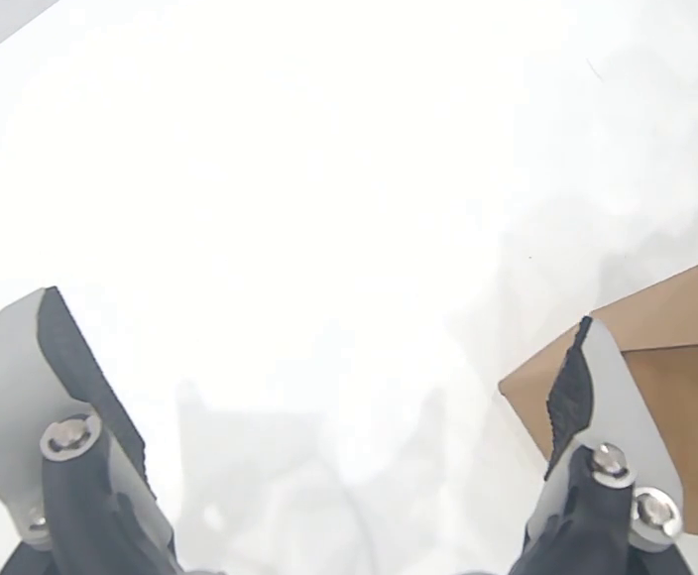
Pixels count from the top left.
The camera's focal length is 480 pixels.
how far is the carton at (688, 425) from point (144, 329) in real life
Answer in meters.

Approximately 0.222 m

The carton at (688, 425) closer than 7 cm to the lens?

No

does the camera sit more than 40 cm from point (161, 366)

No

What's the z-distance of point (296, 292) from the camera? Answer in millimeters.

Approximately 240 mm

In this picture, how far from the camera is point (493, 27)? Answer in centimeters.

Approximately 33.7 cm

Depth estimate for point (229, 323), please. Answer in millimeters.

Approximately 227 mm

